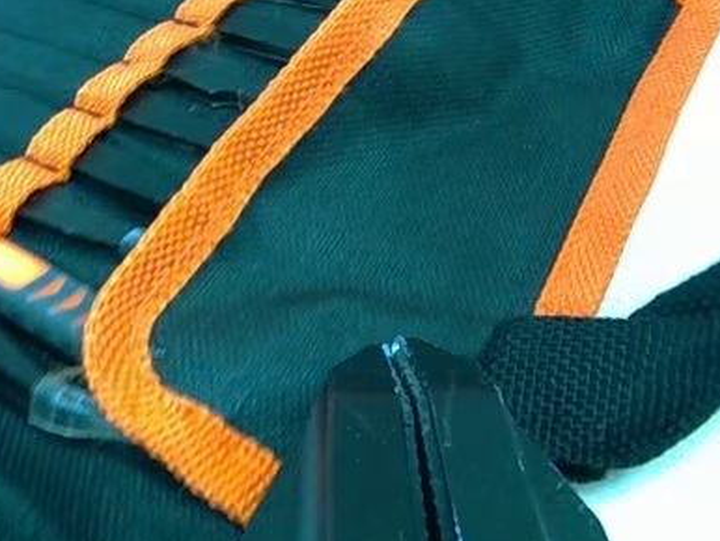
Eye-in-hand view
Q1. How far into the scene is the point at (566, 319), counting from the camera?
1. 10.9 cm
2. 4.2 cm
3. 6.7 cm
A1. 1

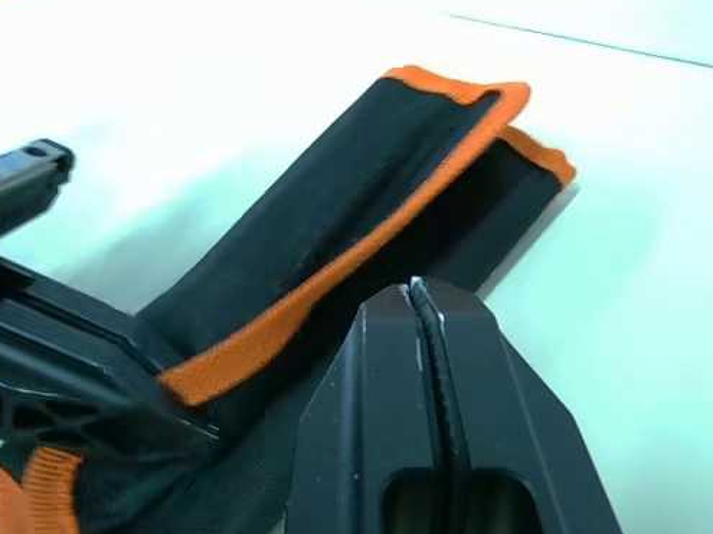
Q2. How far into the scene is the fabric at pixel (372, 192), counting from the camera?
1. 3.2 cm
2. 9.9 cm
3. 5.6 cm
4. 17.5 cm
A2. 4

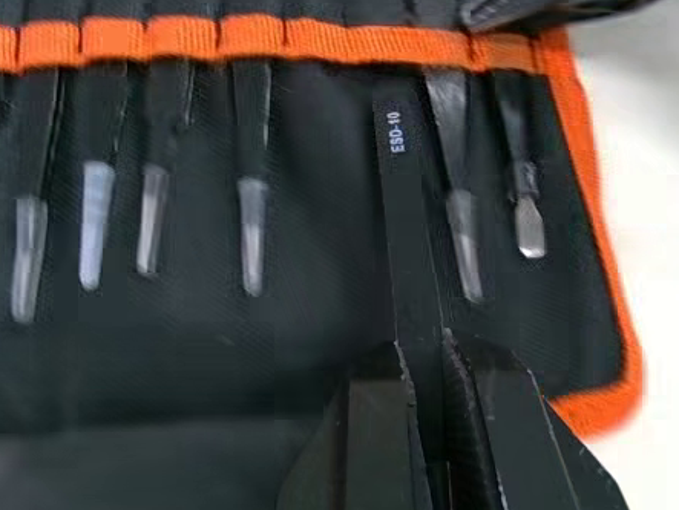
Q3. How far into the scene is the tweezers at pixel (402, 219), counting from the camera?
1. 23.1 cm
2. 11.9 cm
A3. 2

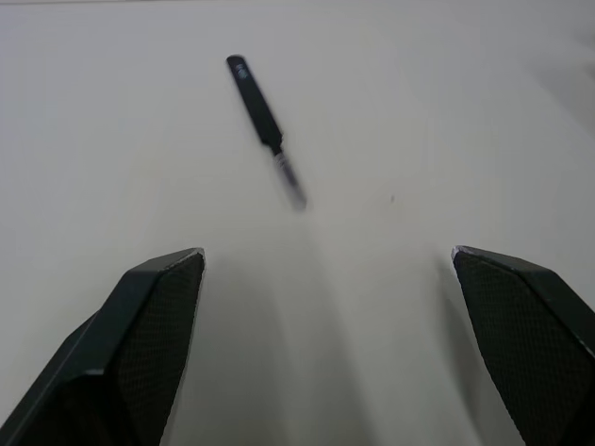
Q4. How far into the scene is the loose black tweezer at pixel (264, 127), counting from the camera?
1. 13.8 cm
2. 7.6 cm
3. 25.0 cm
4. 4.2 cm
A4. 1

